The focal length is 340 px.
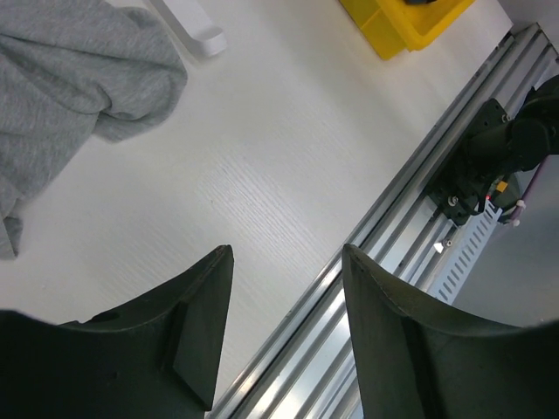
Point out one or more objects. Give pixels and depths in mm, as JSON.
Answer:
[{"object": "table", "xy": [287, 253], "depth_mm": 337}, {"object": "grey hem", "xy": [79, 70], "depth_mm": 241}]

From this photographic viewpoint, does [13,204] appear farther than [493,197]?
No

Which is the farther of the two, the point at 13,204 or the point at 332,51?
the point at 332,51

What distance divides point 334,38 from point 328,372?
1.203 feet

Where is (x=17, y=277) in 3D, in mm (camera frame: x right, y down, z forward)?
(-196, 49, 248)

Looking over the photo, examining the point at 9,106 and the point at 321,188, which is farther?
the point at 321,188

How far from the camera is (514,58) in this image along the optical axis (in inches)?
21.15

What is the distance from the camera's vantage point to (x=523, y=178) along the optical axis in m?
0.496

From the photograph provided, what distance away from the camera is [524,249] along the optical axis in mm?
476

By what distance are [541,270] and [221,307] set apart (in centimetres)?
53.3

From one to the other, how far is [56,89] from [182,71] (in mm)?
95

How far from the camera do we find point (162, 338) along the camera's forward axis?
0.070 meters

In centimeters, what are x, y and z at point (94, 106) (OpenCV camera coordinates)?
(-14.2, -7.8, 25.5)

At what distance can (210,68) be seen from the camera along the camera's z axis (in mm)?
329

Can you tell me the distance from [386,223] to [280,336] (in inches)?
6.82

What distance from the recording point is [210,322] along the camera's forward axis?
4.32 inches

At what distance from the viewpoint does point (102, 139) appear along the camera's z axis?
0.928ft

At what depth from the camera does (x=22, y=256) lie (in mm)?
251
